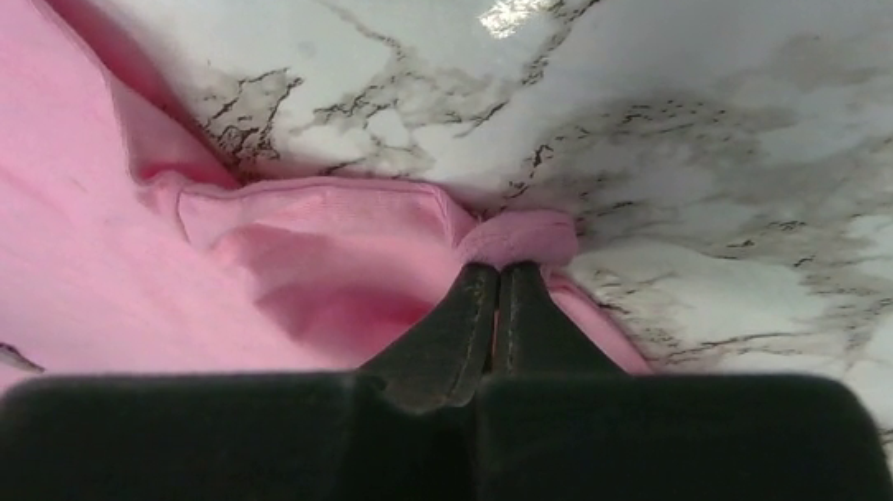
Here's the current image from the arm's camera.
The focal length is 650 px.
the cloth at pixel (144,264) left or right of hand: Left
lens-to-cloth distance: 0.21 meters
